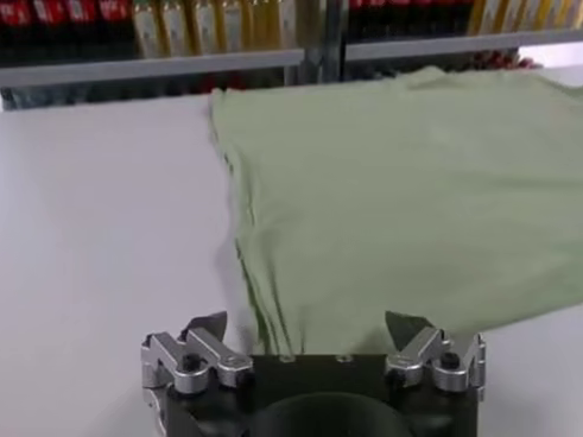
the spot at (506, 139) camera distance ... 45.9 centimetres.
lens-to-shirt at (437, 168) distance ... 40.5 centimetres.
